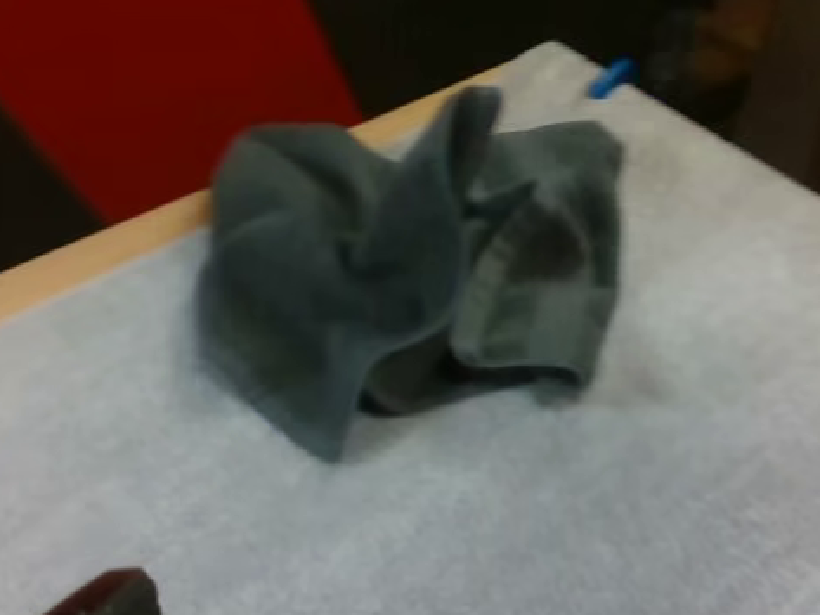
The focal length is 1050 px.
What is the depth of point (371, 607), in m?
0.472
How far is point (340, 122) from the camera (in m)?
1.084
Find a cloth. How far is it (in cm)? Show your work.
Position in the image: (436, 278)
Endpoints: (199, 311), (618, 234)
Size in pixels = sqrt((618 - 199)^2 + (311 - 234)^2) = 426 px
True size ≈ 25.3 cm
Distance from the camera = focal length * true size / size in pixels = 1050 * 25.3 / 426 = 62.4 cm
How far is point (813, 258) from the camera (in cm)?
65.9
